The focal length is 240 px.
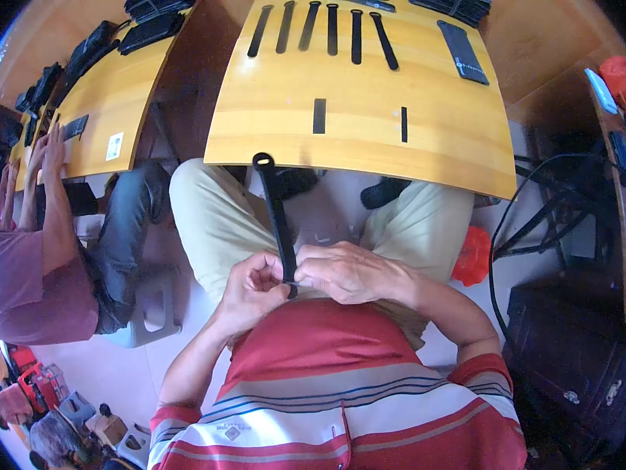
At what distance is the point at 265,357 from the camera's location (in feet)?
0.94

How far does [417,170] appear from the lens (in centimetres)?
36.4

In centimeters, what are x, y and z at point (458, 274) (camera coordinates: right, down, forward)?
(60.9, 16.2, 86.8)

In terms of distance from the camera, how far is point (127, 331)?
0.56 metres

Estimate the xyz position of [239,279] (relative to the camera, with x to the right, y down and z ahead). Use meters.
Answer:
(-0.093, 0.057, 0.293)

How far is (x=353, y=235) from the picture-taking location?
88.1cm

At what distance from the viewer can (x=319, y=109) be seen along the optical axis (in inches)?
14.29

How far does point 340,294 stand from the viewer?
0.30 meters

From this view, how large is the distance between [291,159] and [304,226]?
1.675ft

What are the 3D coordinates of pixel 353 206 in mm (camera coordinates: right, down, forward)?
(149, -104, 874)

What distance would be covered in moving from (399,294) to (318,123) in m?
0.29

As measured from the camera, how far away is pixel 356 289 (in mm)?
288

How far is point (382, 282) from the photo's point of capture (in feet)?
0.97

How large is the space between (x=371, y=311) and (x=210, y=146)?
0.38m

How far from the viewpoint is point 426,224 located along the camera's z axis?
0.40 metres
